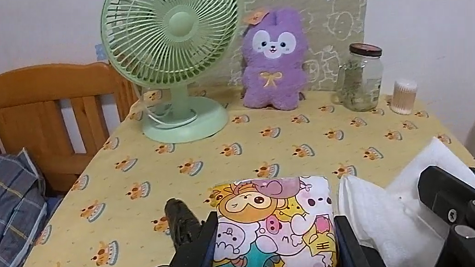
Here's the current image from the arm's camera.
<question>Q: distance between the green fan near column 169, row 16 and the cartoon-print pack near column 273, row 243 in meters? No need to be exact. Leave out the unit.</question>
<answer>0.35</answer>
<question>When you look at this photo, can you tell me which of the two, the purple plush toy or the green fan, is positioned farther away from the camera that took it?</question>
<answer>purple plush toy</answer>
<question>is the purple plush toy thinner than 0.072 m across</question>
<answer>No</answer>
